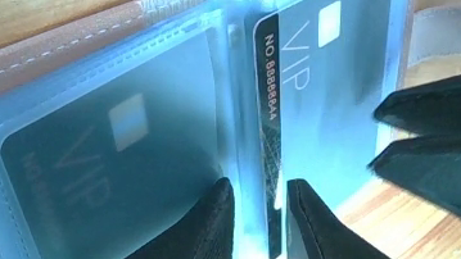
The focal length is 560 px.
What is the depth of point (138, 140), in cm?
11.7
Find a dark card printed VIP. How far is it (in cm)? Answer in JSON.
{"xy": [111, 164], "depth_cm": 11.5}
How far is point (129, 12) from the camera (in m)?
0.115
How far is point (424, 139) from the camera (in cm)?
15.3
